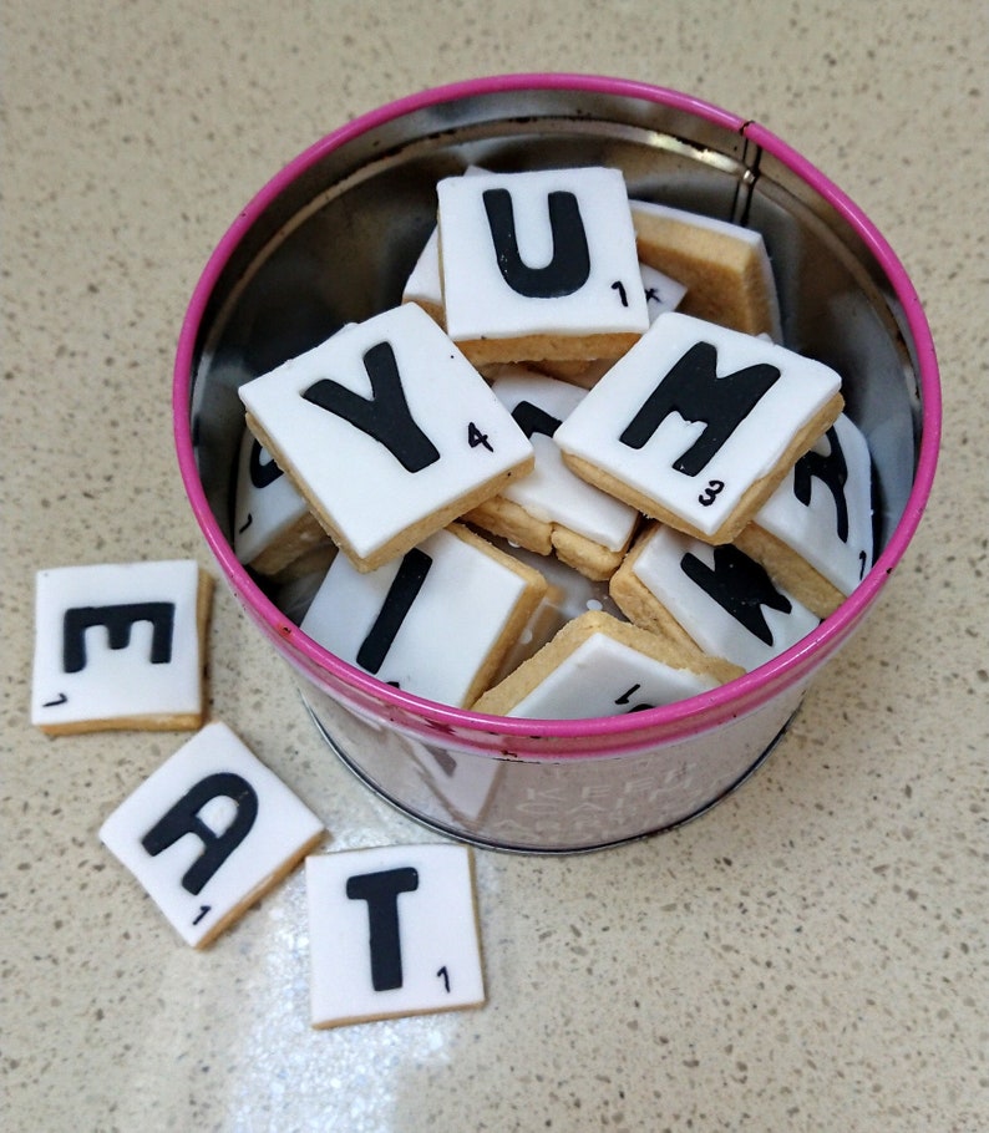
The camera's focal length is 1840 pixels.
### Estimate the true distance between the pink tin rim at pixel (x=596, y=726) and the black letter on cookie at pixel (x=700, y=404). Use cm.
Around 8.9 cm.

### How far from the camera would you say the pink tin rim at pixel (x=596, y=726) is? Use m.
The pink tin rim at pixel (x=596, y=726) sits about 0.384 m away.

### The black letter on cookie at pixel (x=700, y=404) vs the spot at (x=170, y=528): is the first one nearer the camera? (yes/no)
yes

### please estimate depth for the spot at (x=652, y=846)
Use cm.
48.6 cm, roughly.

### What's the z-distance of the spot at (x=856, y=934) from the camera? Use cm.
It's about 47.2 cm away.

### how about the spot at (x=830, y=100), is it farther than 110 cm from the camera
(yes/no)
no

